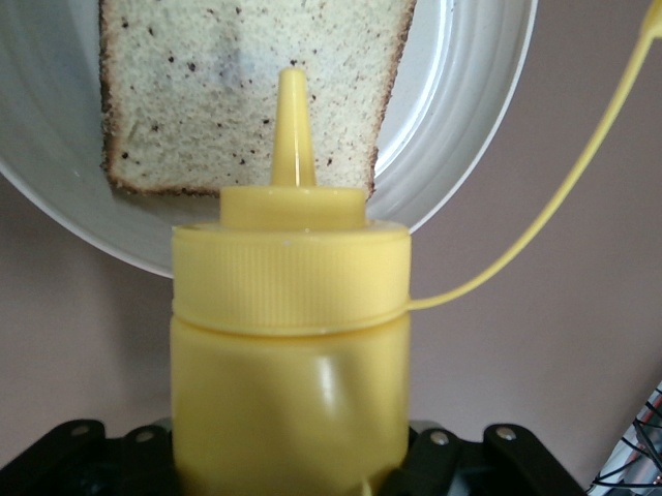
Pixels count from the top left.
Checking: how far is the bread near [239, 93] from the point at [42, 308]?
approx 13.2 cm

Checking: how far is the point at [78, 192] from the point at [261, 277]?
approx 10.7 cm

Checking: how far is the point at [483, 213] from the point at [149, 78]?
approx 19.0 cm

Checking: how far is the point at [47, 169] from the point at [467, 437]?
approx 39.4 cm

